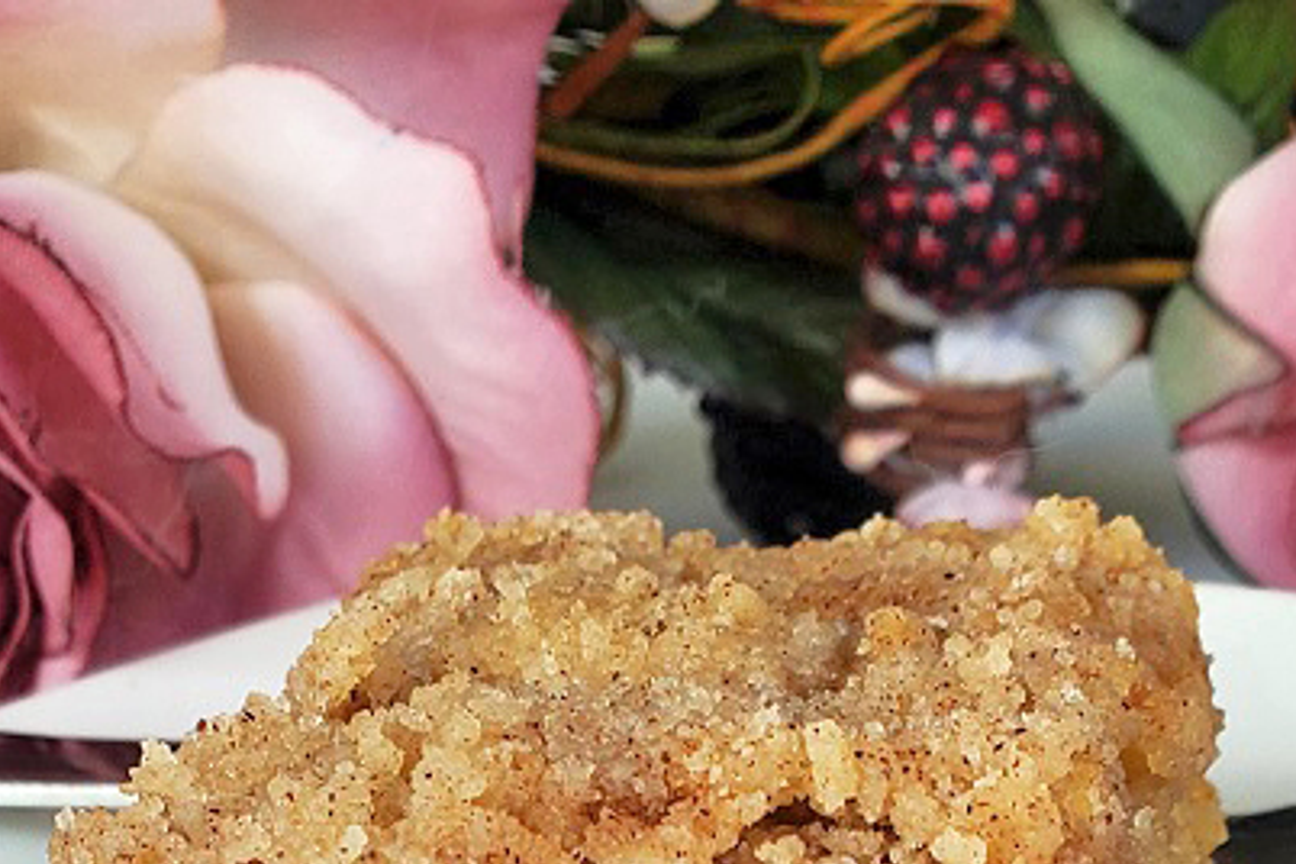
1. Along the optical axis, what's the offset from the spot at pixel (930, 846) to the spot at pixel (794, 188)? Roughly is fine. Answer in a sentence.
The additional distance from the camera to the spot at pixel (794, 188), beyond the spot at pixel (930, 846), is 13 cm.
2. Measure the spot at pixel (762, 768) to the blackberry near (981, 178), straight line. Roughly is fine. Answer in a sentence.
The distance of the spot at pixel (762, 768) from the blackberry near (981, 178) is about 12 cm.
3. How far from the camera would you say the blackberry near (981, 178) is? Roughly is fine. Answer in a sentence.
The blackberry near (981, 178) sits 35 cm from the camera.
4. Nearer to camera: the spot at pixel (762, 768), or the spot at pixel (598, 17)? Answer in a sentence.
In the depth comparison of the spot at pixel (762, 768) and the spot at pixel (598, 17), the closer one is the spot at pixel (762, 768).
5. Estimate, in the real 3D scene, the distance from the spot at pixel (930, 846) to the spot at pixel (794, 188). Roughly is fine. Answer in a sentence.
The spot at pixel (930, 846) and the spot at pixel (794, 188) are 15 cm apart.
